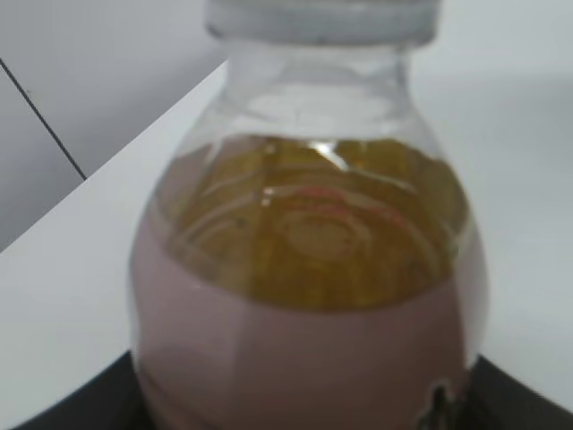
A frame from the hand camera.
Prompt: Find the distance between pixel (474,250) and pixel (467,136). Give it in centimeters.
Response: Just about 11.6 cm.

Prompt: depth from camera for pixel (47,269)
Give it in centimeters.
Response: Looks like 38.6 cm.

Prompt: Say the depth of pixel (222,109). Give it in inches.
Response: Its depth is about 20.4 in.

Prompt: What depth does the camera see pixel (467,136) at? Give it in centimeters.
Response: About 35.5 cm.

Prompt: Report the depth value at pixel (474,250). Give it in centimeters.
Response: Around 27.8 cm.

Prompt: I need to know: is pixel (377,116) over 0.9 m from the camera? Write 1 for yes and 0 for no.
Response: 0

